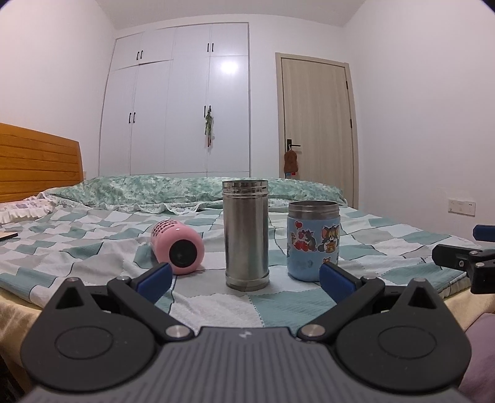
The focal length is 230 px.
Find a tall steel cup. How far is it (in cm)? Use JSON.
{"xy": [247, 234], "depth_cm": 28.9}
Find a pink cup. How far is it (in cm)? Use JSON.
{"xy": [178, 246], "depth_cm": 33.8}
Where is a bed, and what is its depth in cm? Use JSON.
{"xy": [93, 248], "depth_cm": 38.0}
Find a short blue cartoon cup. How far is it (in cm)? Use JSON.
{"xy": [313, 240], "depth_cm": 30.4}
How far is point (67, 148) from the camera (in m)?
1.557
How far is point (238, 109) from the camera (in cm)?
222.9
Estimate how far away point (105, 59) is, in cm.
194.5
